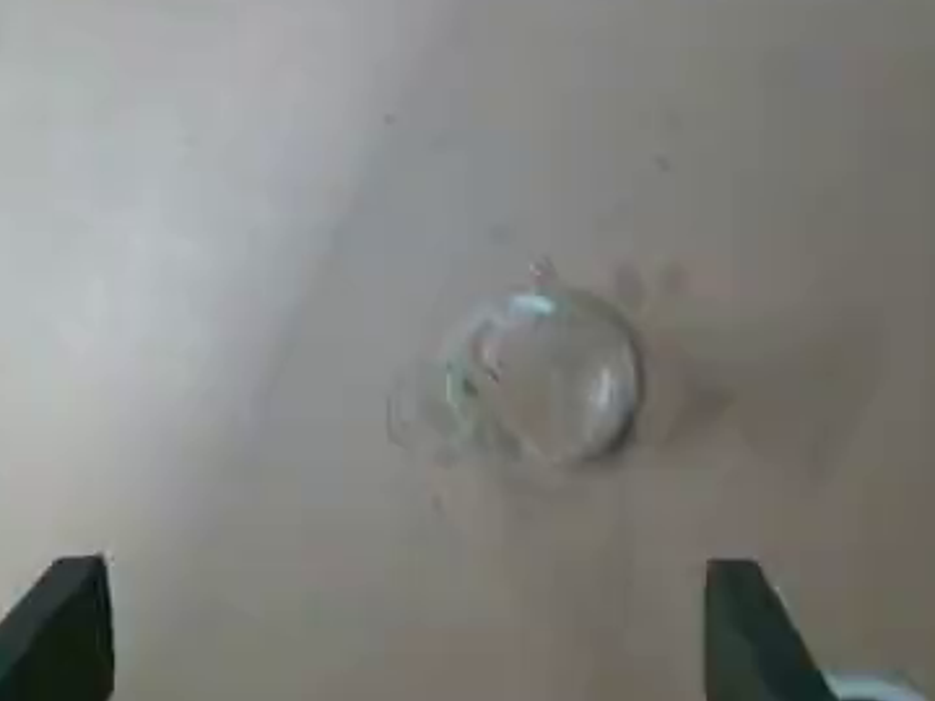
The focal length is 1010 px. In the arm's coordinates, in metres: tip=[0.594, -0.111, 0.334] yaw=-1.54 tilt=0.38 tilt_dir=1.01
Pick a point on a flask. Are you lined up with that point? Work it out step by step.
Flask: pixel (538, 375)
Going straight down, the gripper lands at: (683, 396)
Gap right in the picture ≈ -0.070 m
Gap up in the picture ≈ 0.008 m
Picture right, in the arm's axes = (cos(yaw), sin(yaw)) = (cos(-1.54), sin(-1.54)) = (0.031, -1.000)
Picture up, in the arm's axes = (-sin(yaw), cos(yaw)) = (1.000, 0.031)
Move = gap right * picture right + gap up * picture up = -0.070 * (0.031, -1.000) + 0.008 * (1.000, 0.031) = (0.006, 0.070) m
Target = tip + move = (0.594, -0.111) + (0.006, 0.070) = (0.600, -0.041) m
Length of the move = sqrt(0.006^2 + 0.070^2) = 0.070 m
Lined up (within 0.02 m)? 0.070 >= 0.02, so no
